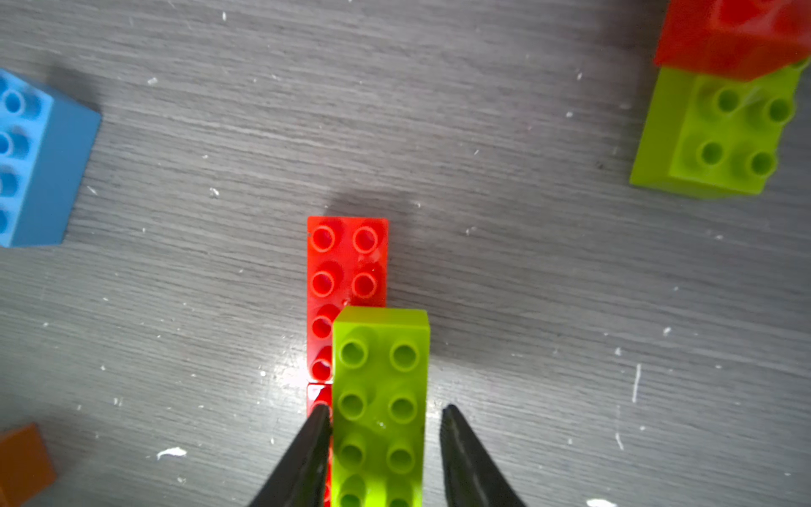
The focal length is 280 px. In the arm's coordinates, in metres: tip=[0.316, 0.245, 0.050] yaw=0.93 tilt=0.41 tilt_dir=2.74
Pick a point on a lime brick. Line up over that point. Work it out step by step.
Lime brick: pixel (379, 395)
Where the gripper would land: (392, 417)
Gap right in the image ~ -0.002 m
Gap up in the image ~ 0.015 m
Image right, in the arm's axes = (cos(yaw), sin(yaw)) = (cos(0.93), sin(0.93)) = (0.598, 0.802)
Image up, in the arm's axes = (-sin(yaw), cos(yaw)) = (-0.802, 0.598)
Move = gap right * image right + gap up * image up = -0.002 * (0.598, 0.802) + 0.015 * (-0.802, 0.598) = (-0.013, 0.007) m
Target = tip + move = (0.316, 0.245) + (-0.013, 0.007) = (0.303, 0.252) m
Distance to move = sqrt((-0.013)**2 + 0.007**2) = 0.015 m
Lined up before moving (within 0.02 m)? 0.015 < 0.02, so yes
